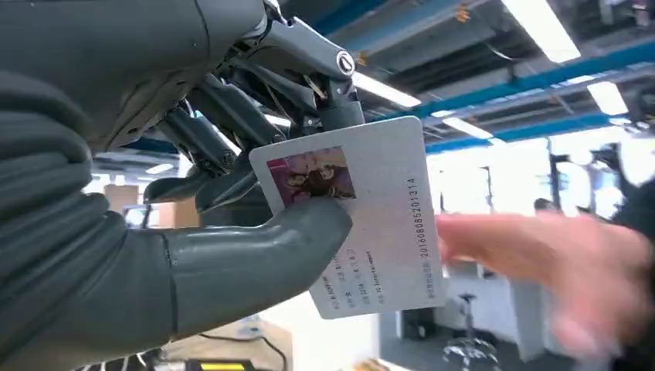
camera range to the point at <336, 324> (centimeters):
60.3
